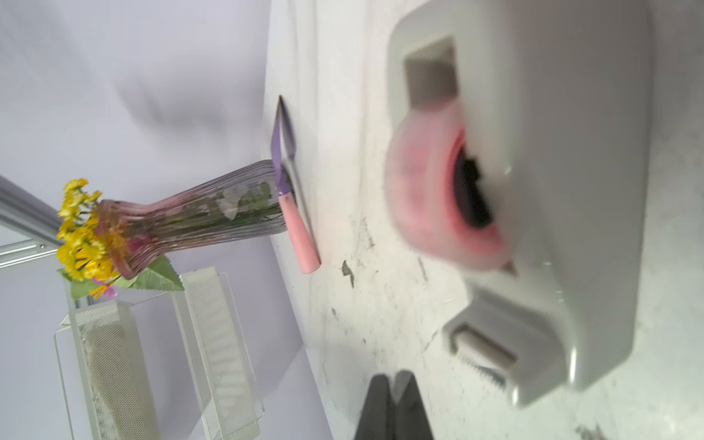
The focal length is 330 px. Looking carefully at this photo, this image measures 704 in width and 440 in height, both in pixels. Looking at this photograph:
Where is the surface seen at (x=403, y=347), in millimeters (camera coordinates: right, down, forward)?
(45, 99, 279)

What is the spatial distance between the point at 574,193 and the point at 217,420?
0.78 meters

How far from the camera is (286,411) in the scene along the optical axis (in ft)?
2.69

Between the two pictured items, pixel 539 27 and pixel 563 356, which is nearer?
pixel 539 27

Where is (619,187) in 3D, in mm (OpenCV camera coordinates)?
(73, -8, 82)

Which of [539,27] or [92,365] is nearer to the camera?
[539,27]

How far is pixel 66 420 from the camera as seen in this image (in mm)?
721

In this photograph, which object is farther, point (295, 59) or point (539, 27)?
point (295, 59)

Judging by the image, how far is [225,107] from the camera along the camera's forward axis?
0.54 m

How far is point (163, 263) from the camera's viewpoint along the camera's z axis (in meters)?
0.56

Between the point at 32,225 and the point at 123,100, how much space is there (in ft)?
1.11

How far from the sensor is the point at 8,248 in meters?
0.74

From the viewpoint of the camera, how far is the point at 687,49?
6.9cm

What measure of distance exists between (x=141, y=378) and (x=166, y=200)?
0.42 metres

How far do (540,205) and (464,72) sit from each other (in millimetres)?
35

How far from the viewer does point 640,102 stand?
0.253 feet

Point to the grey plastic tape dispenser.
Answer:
[582, 159]

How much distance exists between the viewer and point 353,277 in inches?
13.81
